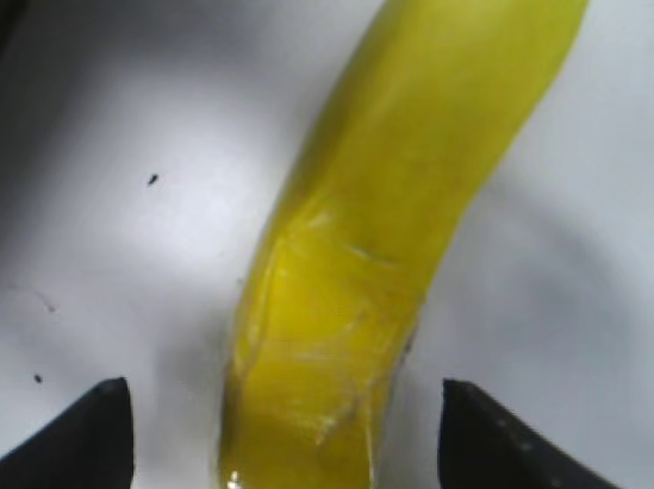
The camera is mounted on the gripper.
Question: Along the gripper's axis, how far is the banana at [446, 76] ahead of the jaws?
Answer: Estimated 1.8 cm.

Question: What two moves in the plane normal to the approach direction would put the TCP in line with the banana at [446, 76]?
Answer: Shift 3.0 cm right and 6.7 cm up.

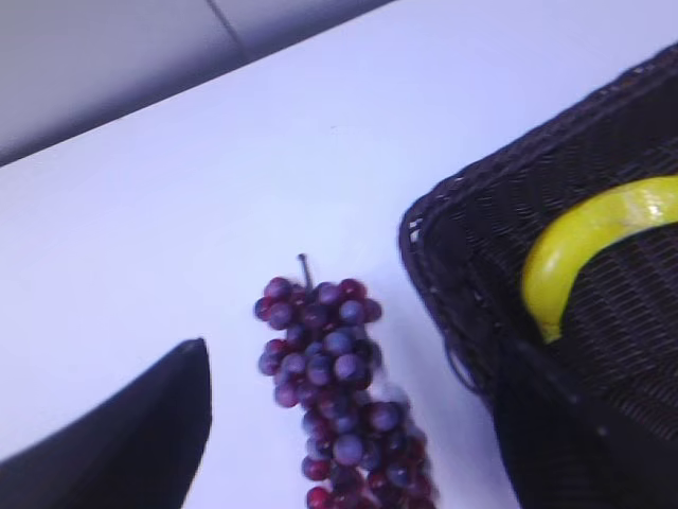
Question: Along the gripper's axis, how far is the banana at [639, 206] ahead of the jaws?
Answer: Estimated 23.8 cm.

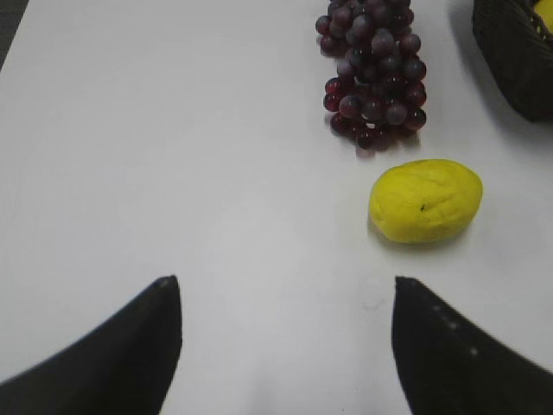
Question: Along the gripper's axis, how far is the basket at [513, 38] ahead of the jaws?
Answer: Estimated 26.8 cm.

